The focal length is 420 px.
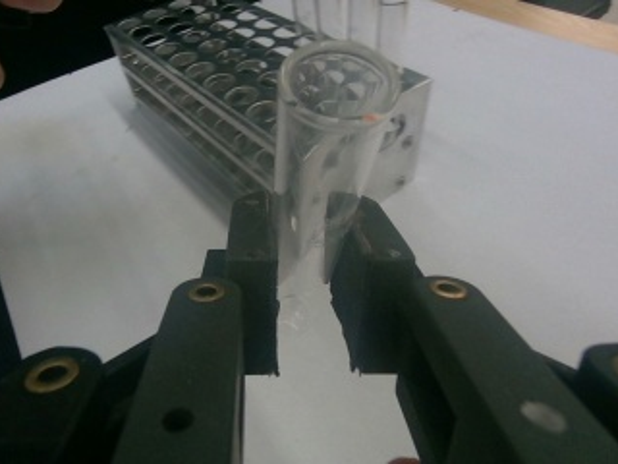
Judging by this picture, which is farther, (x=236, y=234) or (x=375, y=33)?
(x=375, y=33)

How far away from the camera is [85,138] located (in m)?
0.349

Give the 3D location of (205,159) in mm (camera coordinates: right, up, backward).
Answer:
(-80, 56, -318)

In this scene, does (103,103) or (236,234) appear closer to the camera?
(236,234)

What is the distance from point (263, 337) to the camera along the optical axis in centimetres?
8.0

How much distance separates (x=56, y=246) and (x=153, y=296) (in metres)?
0.089

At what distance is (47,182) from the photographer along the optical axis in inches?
12.32

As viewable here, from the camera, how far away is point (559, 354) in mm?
205

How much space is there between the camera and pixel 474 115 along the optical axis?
335 millimetres

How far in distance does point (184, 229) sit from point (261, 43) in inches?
5.27

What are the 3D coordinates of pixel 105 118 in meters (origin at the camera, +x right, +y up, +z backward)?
(-0.186, 0.103, -0.367)

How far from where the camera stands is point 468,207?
27.1cm

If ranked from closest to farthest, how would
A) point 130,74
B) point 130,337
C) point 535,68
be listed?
point 130,337, point 130,74, point 535,68

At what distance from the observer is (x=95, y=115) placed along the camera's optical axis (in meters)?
0.373

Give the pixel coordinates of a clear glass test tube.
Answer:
(329, 145)

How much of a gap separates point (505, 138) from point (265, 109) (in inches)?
7.28

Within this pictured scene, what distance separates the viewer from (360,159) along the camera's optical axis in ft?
0.222

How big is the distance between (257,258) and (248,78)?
0.198 metres
